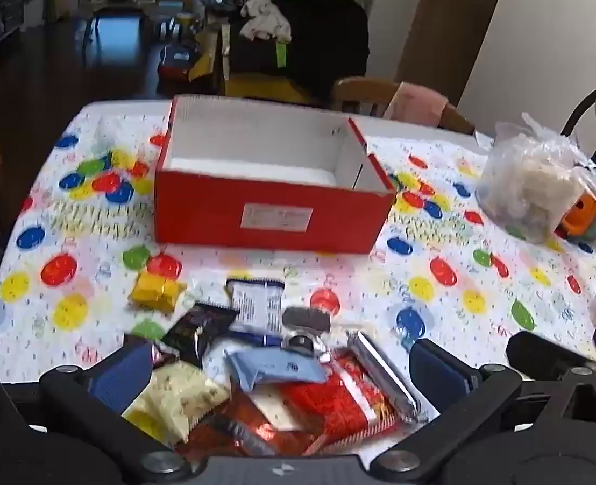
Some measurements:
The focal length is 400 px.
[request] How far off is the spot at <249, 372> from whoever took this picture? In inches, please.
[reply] 13.6 in from the camera.
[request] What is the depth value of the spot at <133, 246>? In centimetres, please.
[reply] Around 45.9 cm.
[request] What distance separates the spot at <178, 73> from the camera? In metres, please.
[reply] Somewhere near 2.557 m.
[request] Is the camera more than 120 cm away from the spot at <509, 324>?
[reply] No
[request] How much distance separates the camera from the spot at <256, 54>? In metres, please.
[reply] That's 1.987 m.
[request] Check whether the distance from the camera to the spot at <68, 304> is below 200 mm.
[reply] No
